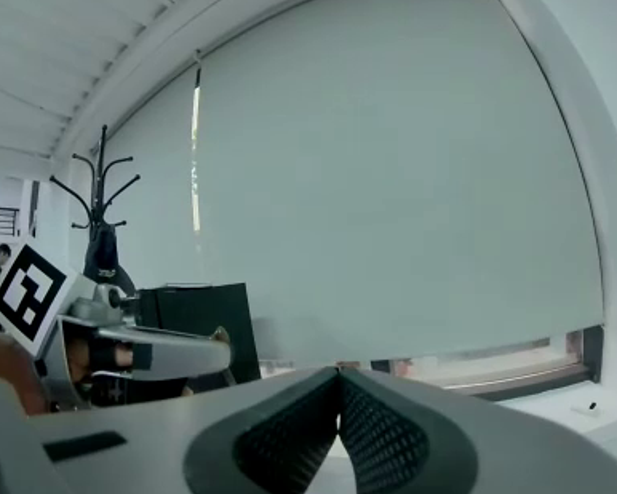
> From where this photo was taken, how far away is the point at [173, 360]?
roughly 6.5 inches
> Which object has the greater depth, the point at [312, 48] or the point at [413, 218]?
the point at [312, 48]
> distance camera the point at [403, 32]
roughly 29.9 inches
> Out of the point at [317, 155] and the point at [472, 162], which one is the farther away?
the point at [317, 155]
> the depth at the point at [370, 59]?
roughly 32.3 inches
